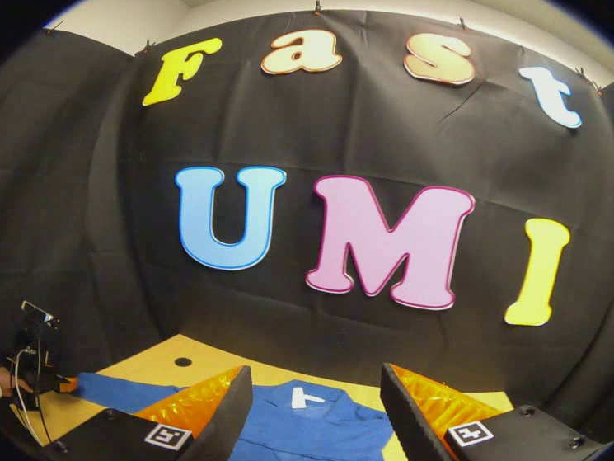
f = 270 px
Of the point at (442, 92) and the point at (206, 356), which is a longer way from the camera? The point at (206, 356)
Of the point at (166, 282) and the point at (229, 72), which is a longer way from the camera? The point at (166, 282)
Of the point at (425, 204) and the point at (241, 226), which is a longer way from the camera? The point at (241, 226)
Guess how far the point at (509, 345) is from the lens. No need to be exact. 0.50 meters
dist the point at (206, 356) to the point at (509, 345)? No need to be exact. 0.91 meters
